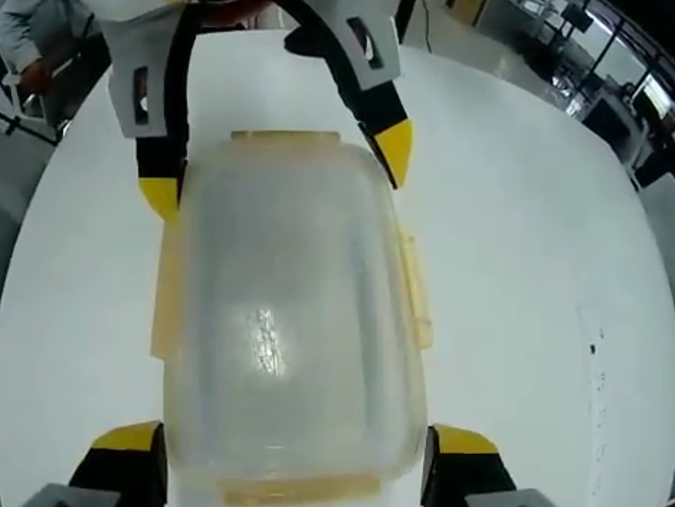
Q1. Looking at this photo, what's the depth of the point at [85, 419]?
A1. About 0.123 meters.

Q2. Who's closer to the camera, the point at [118, 259] or the point at [471, 452]?
A2. The point at [471, 452].

Q3. What depth would a depth sensor at the camera report for the point at [295, 336]?
A3. About 0.141 meters.

Q4. Please report the distance between the lens and the point at [179, 255].
A4. About 0.140 meters.

Q5. is the point at [43, 249] nearer to camera compared to the point at [78, 138]
Answer yes or no.
A5. Yes.

Q6. How far is it from the point at [118, 259] over to the point at [295, 336]?
A6. About 0.147 meters.

